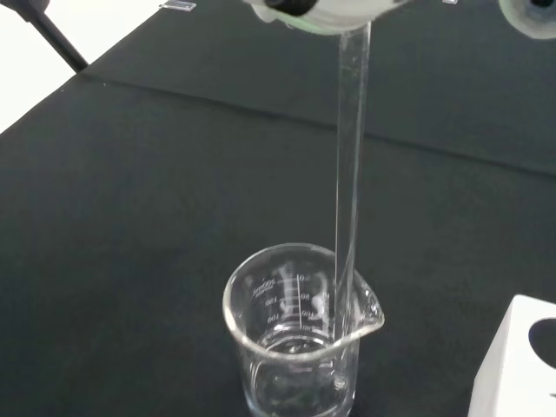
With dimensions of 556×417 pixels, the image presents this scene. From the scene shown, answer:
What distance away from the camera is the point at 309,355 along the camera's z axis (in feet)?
0.74

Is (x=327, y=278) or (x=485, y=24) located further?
(x=485, y=24)

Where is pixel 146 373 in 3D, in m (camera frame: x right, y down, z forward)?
(-0.083, 0.102, 0.332)

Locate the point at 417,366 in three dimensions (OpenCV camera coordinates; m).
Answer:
(0.084, 0.096, 0.326)

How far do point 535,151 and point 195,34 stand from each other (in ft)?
1.33

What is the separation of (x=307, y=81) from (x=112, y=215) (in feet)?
0.82

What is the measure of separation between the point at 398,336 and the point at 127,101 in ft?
1.21

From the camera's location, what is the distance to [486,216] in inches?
16.17

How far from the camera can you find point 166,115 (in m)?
0.53

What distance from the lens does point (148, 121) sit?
0.52 m

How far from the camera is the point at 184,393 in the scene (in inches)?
12.66

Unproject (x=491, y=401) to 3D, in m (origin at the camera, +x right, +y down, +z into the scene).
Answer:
(0.092, 0.085, 0.235)

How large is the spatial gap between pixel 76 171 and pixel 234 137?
5.66 inches

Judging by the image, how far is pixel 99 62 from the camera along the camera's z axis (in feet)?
2.00

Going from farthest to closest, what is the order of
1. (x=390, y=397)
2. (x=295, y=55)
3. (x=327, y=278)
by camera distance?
(x=295, y=55)
(x=390, y=397)
(x=327, y=278)

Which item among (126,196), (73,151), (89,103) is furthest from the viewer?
(89,103)

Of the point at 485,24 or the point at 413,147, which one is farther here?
the point at 485,24

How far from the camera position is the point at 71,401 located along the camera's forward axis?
12.64 inches

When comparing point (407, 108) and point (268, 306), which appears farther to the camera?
point (407, 108)

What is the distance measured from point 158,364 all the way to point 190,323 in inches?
1.32

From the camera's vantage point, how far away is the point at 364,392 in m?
0.32

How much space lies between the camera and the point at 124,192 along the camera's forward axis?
45.1 cm

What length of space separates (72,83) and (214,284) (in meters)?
0.33
